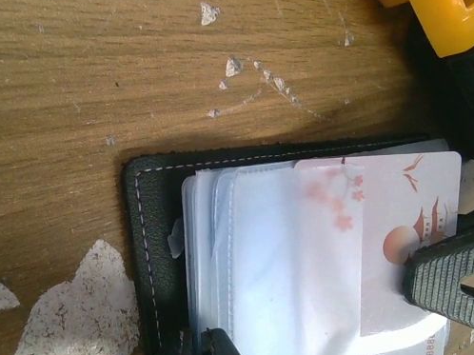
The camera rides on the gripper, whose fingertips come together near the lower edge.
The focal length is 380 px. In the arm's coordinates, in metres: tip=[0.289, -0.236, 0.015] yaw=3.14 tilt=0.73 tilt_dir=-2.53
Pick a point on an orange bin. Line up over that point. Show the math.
Orange bin: at (452, 16)
Spot straight below the gripper: (196, 353)
Gap right in the picture ≈ 0.087 m
Gap up in the picture ≈ 0.098 m
Picture right, in the arm's axes = (cos(yaw), sin(yaw)) = (cos(3.14), sin(3.14)) = (-1.000, 0.002)
Picture up, in the arm's axes = (-sin(yaw), cos(yaw)) = (-0.002, -1.000)
Move = gap right × picture right + gap up × picture up = 0.087 × (-1.000, 0.002) + 0.098 × (-0.002, -1.000) = (-0.087, -0.098) m
Target = tip + move = (0.289, -0.236) + (-0.087, -0.098) = (0.202, -0.334) m
Length of the move = √((-0.087)² + (-0.098)²) = 0.131 m
Lined up before the move (within 0.02 m)? 0.131 ≥ 0.02, so no
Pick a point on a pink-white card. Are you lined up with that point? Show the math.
Pink-white card: at (400, 211)
Spot straight below the gripper: (196, 353)
Gap right in the picture ≈ 0.078 m
Gap up in the picture ≈ 0.034 m
Picture right, in the arm's axes = (cos(yaw), sin(yaw)) = (cos(3.14), sin(3.14)) = (-1.000, 0.002)
Picture up, in the arm's axes = (-sin(yaw), cos(yaw)) = (-0.002, -1.000)
Move = gap right × picture right + gap up × picture up = 0.078 × (-1.000, 0.002) + 0.034 × (-0.002, -1.000) = (-0.078, -0.034) m
Target = tip + move = (0.289, -0.236) + (-0.078, -0.034) = (0.211, -0.270) m
Length of the move = √((-0.078)² + (-0.034)²) = 0.085 m
Lined up (within 0.02 m)? 0.085 ≥ 0.02, so no
